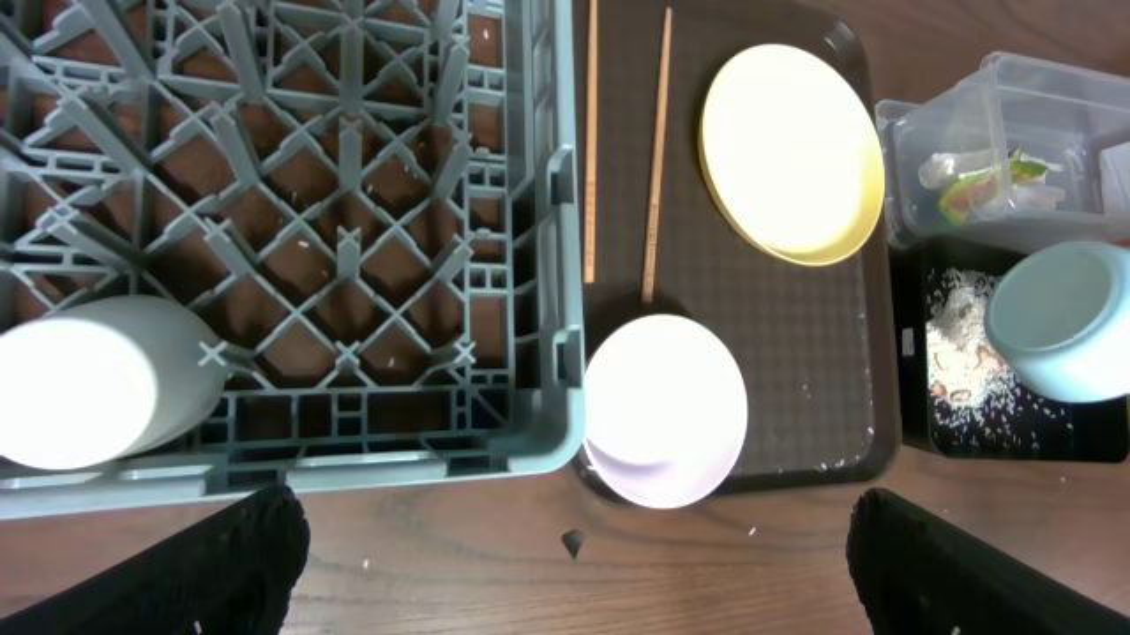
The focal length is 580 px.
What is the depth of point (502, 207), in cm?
37.1
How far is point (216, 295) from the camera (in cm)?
31.0
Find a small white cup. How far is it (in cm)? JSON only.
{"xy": [108, 387], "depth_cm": 21.4}
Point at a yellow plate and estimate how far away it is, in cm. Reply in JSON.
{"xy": [790, 152], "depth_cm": 47.8}
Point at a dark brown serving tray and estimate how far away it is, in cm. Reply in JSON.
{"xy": [802, 320], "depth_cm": 46.5}
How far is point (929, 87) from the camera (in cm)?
55.8
